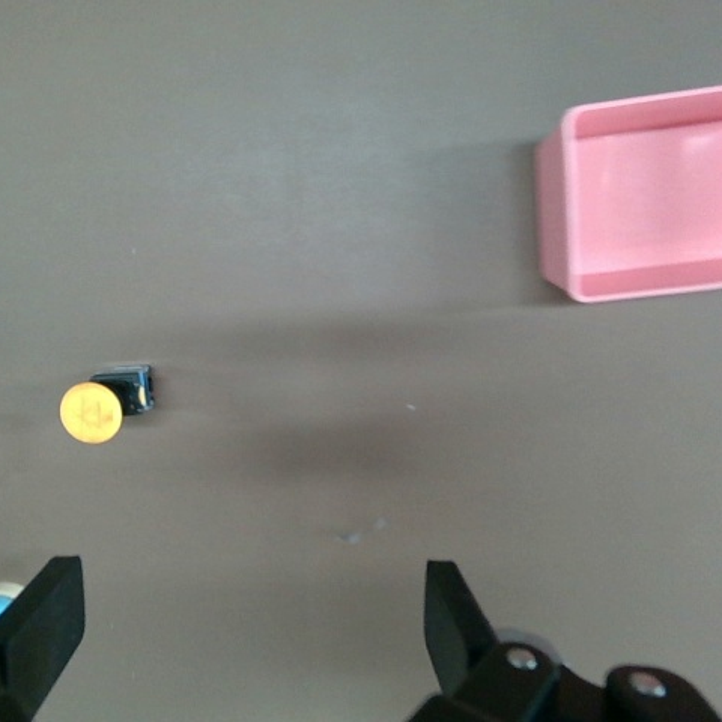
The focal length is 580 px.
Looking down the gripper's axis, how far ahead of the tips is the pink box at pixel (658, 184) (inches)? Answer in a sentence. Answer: Projected onto the approach axis, the distance from the fingertips to the pink box at pixel (658, 184) comes to 9 in.
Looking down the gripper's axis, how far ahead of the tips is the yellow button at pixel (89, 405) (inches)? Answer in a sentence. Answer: Projected onto the approach axis, the distance from the fingertips to the yellow button at pixel (89, 405) comes to 8 in.
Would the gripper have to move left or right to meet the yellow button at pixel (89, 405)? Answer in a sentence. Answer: Relative to the gripper, the yellow button at pixel (89, 405) is on the left.
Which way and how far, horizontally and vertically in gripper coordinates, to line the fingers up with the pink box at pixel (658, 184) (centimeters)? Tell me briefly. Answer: The gripper should go 25 cm right and 15 cm up.
